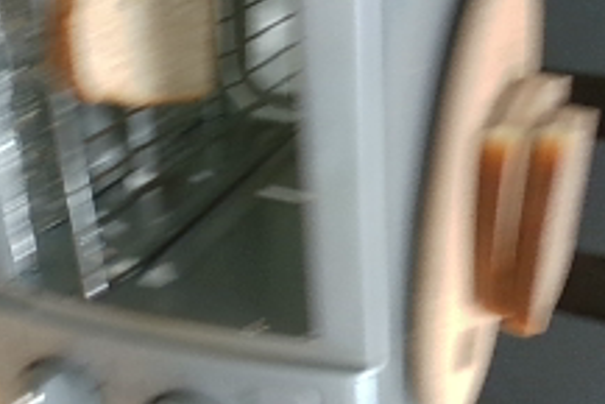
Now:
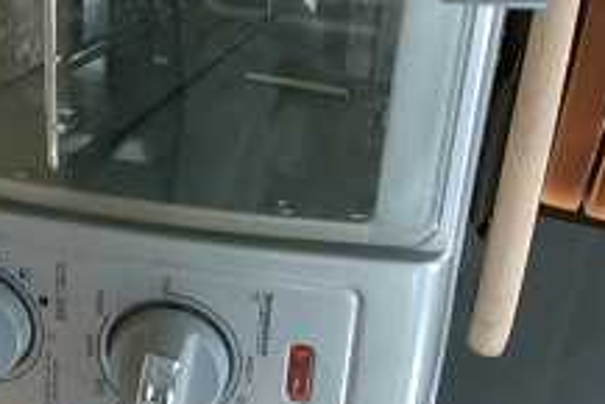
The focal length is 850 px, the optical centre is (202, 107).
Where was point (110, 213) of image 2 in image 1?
[140, 326]
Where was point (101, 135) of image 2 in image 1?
[147, 254]
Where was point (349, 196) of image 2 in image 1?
[307, 316]
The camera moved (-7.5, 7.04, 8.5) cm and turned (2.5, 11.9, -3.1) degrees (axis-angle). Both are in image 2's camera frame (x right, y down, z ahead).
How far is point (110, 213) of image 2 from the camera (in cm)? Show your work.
Same point in image 1: (140, 326)
Lens distortion: small
With the camera's turn undone = (140, 326) rotated by (-2.5, -11.9, 3.1) degrees = (-58, 367)
Parallax in x = -58 - 110 = -168 px
Pixels from centre = -58 - 202 = -260 px
Depth = (focal length * move right - pixels from centre * move ahead) / parallax = (850 * (-7.5) - (-260) * 8.5) / (-168) = (-6375 - (-2210)) / (-168) = -4165 / (-168) = 24.8 cm
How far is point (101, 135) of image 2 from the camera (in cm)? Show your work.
Same point in image 1: (147, 254)
Lens distortion: small
With the camera's turn undone = (147, 254) rotated by (-2.5, -11.9, 3.1) degrees = (-46, 291)
Parallax in y = 291 - 135 = 156 px
Pixels from centre = 291 - 107 = 184 px
Depth = (focal length * move down - pixels from centre * move ahead) / parallax = (850 * 7.04 - 184 * 8.5) / 156 = (5984 - 1564) / 156 = 4420 / 156 = 28.3 cm
